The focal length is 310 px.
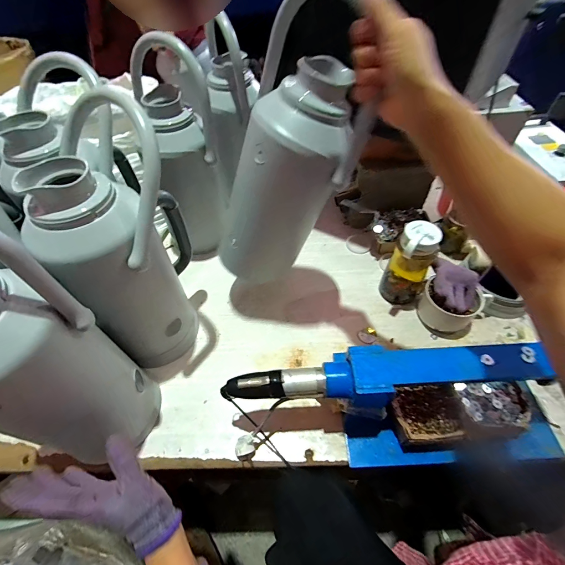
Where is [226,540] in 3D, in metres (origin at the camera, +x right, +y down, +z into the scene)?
(-0.173, 0.803, 0.954)

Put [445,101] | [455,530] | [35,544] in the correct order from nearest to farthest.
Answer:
[445,101]
[35,544]
[455,530]

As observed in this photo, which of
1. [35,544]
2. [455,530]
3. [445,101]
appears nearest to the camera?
[445,101]

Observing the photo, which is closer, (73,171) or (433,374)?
(73,171)

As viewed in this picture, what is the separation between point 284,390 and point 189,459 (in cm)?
23.2

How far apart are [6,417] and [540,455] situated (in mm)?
761

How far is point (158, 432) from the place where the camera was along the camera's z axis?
54.3 centimetres

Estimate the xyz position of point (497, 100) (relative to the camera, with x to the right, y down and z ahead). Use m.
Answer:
(0.798, -0.675, 1.139)

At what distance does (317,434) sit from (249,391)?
0.180 metres

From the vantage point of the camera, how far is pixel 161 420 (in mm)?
559

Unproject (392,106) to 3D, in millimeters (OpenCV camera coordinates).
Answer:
(122, -195, 340)

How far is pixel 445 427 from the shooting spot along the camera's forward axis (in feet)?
1.617

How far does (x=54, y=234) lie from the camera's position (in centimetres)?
37.9

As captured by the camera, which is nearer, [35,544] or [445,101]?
[445,101]

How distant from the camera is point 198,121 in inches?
23.93

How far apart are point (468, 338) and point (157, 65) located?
105.9 cm

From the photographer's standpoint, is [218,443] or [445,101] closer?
[445,101]

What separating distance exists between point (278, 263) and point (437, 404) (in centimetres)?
37.8

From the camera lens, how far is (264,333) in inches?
25.90

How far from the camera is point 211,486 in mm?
1001

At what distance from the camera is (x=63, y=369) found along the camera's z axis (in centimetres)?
38.8

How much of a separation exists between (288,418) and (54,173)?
0.507 m

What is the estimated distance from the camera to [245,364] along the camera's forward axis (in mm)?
614
